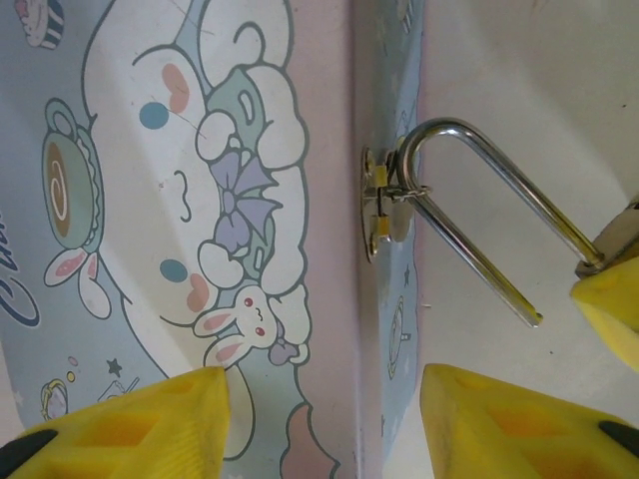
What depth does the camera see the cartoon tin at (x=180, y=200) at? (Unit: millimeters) Approximately 90 millimeters.
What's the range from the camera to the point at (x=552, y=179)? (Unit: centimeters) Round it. It's about 11 centimeters away.
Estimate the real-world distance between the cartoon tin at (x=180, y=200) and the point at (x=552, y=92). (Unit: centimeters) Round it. 11 centimeters
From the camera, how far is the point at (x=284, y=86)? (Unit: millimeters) It's 72 millimeters away.
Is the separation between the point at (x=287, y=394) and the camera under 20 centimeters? Yes.
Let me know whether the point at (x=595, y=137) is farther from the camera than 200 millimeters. No.
